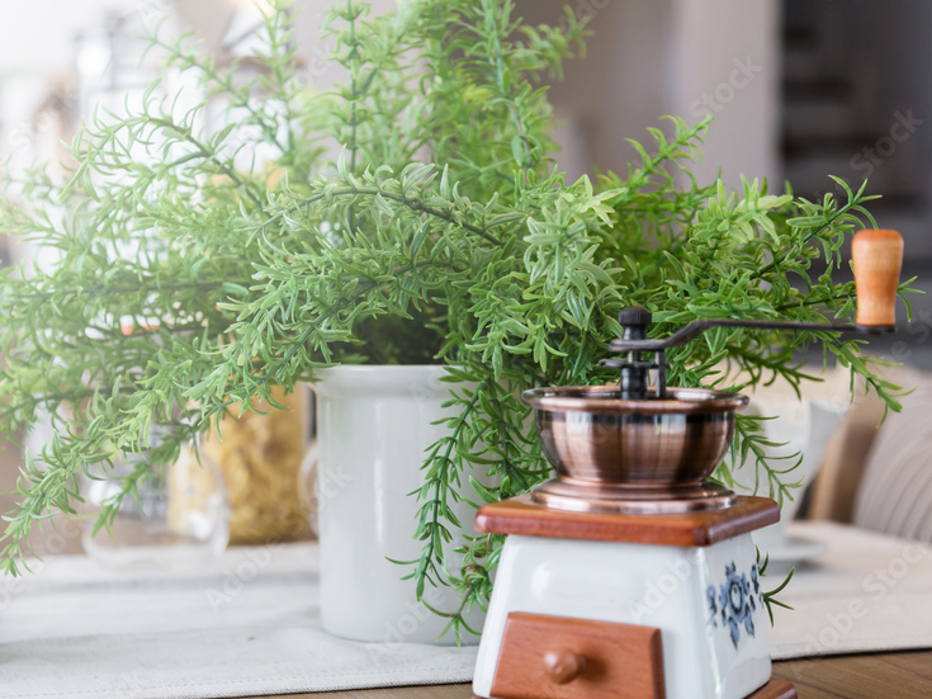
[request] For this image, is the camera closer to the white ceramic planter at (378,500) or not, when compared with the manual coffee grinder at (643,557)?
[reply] no
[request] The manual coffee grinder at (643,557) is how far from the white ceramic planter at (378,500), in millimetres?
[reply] approx 172 mm
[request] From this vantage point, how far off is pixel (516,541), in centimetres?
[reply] Somewhere near 74.0 cm.
